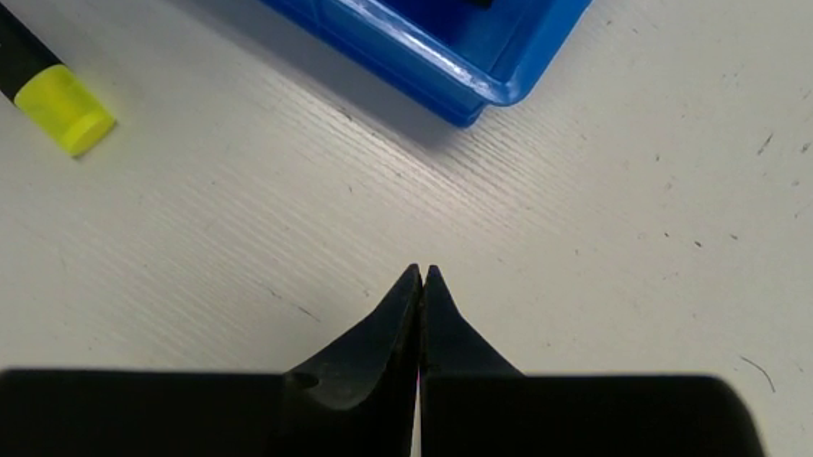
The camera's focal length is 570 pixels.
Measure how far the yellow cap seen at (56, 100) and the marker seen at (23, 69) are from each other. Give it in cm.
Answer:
~1.9 cm
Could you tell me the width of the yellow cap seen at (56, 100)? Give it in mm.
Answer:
Somewhere near 25 mm.
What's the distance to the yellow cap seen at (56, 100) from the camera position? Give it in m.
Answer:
It's 0.245 m away.
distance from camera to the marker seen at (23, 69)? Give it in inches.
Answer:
The marker seen at (23, 69) sits about 9.6 in away.
